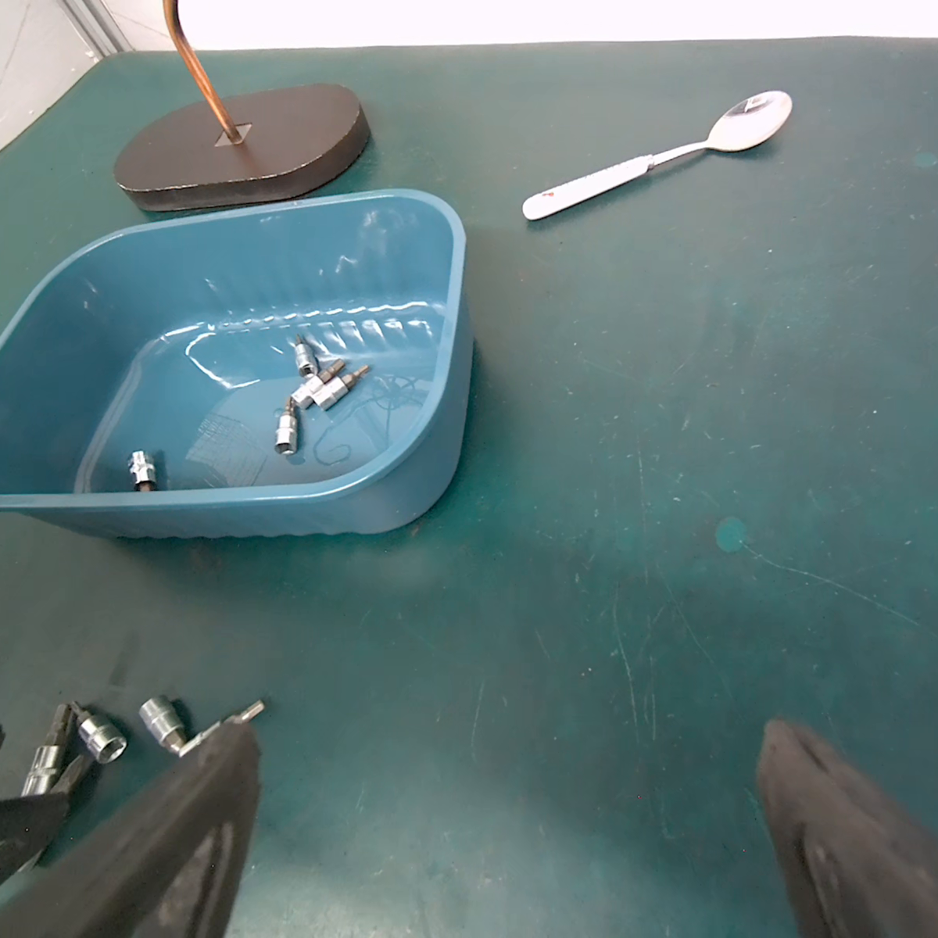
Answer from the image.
Locate the spoon at (752, 122) first; is the blue storage box at (142, 353) on its left or right side in the image?
Left

Assess: does a 14cm forward motion of the gripper take the fingertips past the blue storage box at (142, 353)?
No

would the gripper's fingertips end up beyond the spoon at (752, 122) after going 64cm forward?
Yes

On the screen, to get to the spoon at (752, 122), which vertical direction does the blue storage box at (142, 353) need to take?
Up

